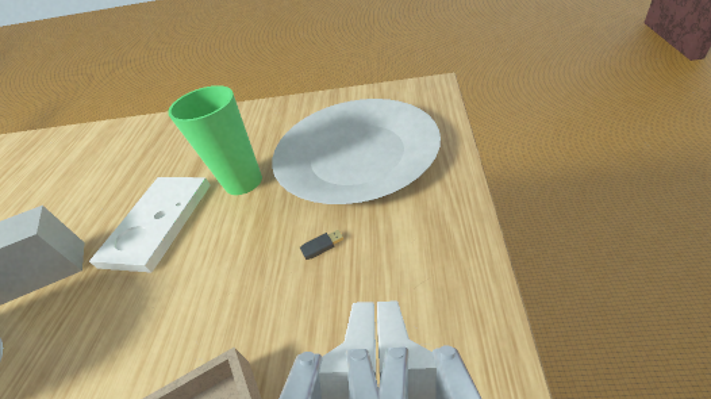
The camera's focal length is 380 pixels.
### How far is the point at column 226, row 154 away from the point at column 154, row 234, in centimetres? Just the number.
12

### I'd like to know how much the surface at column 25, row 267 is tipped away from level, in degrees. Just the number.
90

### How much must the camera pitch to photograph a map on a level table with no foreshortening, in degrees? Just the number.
47

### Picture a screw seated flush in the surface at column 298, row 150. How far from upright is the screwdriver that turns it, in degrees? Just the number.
18

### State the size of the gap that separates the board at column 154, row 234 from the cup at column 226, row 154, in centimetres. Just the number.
2

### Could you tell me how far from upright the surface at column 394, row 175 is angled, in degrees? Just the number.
73

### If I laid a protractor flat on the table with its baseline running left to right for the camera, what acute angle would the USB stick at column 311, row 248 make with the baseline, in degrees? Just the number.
27

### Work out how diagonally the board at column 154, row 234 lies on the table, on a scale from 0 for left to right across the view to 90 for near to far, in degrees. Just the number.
78

